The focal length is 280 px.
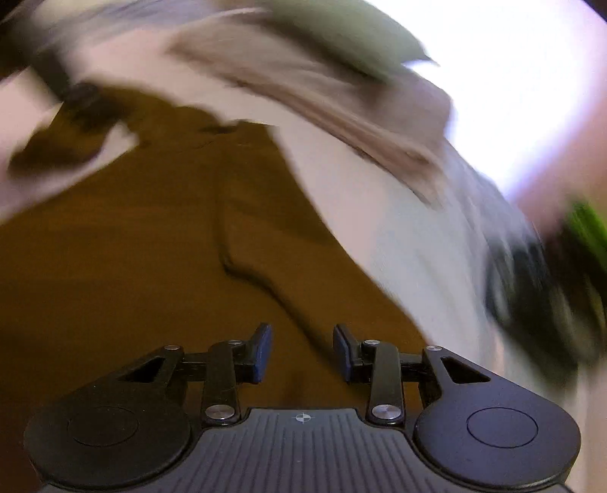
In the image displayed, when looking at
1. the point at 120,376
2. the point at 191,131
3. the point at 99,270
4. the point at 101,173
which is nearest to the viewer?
the point at 120,376

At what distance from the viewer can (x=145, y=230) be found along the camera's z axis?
9.74 inches

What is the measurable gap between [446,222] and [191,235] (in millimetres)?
533

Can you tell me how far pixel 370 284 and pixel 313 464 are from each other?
0.960 ft

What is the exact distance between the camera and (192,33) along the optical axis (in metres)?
0.488

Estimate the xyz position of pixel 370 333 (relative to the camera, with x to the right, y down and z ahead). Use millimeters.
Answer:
(76, 76, 273)

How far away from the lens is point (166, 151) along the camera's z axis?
0.319 meters

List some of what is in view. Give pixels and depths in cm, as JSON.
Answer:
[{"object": "brown cloth", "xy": [132, 265], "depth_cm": 21.9}]

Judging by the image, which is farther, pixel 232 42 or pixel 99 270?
pixel 232 42

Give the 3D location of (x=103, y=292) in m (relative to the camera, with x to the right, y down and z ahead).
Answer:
(-0.158, 0.027, 0.192)

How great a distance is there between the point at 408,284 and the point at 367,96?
1.317 ft

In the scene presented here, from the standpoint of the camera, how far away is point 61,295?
0.557ft

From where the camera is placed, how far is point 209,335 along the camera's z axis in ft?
0.704

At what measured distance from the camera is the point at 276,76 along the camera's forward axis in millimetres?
505

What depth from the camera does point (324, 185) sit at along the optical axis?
432mm

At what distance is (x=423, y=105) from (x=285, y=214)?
459 millimetres

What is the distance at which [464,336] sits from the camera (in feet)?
1.171

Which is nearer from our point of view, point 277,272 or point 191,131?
point 277,272
